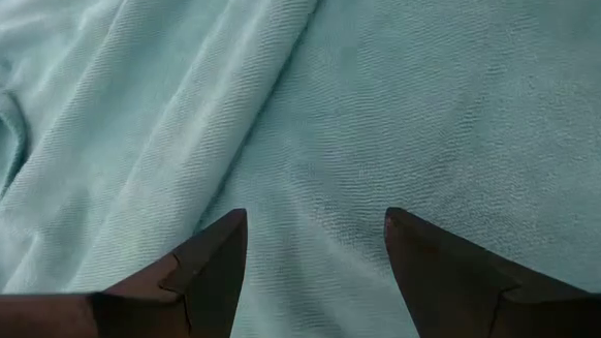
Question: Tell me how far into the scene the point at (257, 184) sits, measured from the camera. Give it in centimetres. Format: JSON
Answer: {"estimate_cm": 13.5}

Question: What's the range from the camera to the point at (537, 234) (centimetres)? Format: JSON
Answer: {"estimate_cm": 9.9}

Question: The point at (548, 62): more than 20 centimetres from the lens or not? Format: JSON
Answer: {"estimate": false}

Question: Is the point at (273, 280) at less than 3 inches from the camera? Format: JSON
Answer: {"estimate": false}

